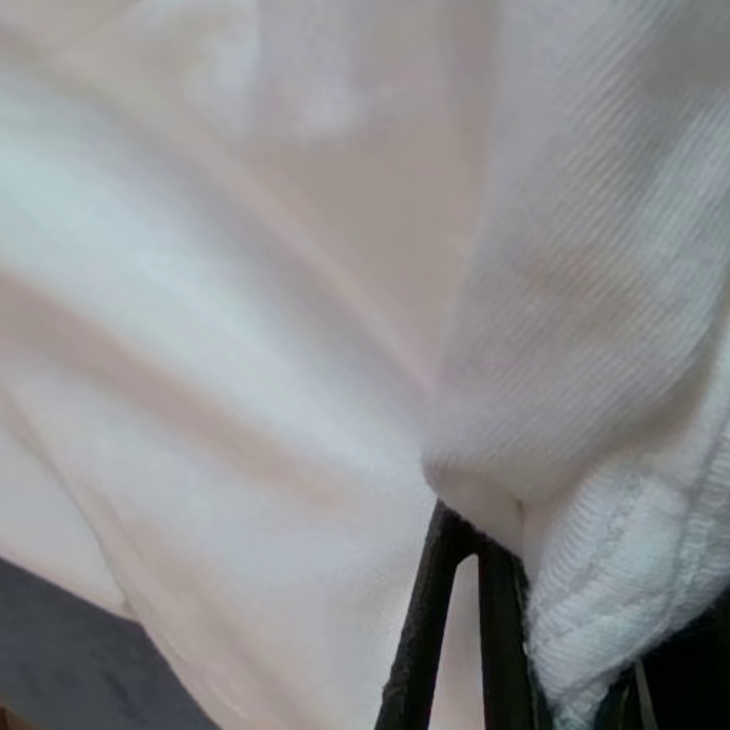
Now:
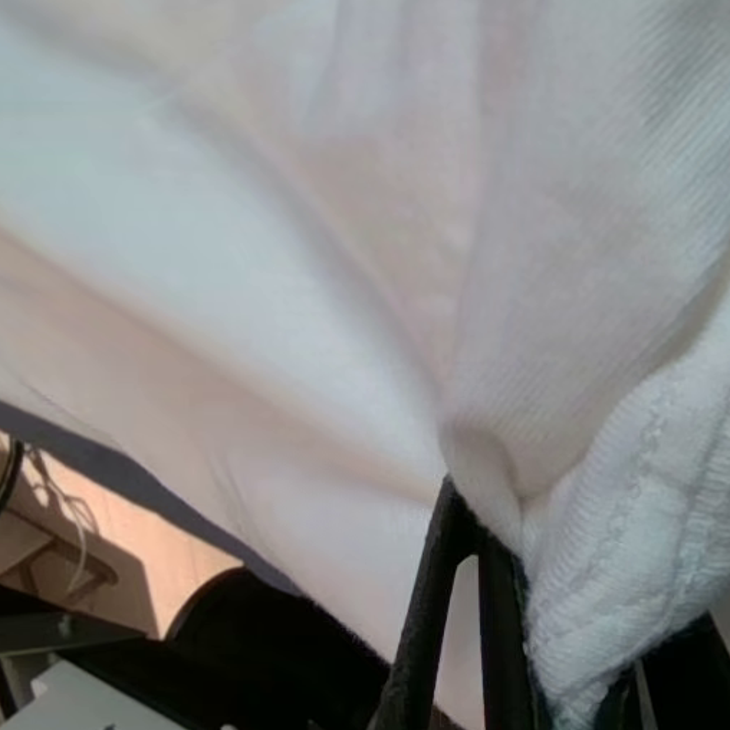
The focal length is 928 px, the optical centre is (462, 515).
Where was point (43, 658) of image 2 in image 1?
out of view
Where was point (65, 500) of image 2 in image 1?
hidden
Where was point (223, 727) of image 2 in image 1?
out of view
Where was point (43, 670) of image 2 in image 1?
out of view
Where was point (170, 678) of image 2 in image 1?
out of view
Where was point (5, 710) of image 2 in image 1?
out of view
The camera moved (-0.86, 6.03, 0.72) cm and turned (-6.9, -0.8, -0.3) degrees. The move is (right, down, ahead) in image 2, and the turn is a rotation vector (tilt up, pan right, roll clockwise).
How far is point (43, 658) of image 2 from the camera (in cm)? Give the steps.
Same point in image 1: out of view, so can't triangulate
Estimated depth: about 54.4 cm
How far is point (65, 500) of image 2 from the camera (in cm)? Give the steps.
Same point in image 1: hidden, so can't triangulate
Estimated depth: about 164.2 cm
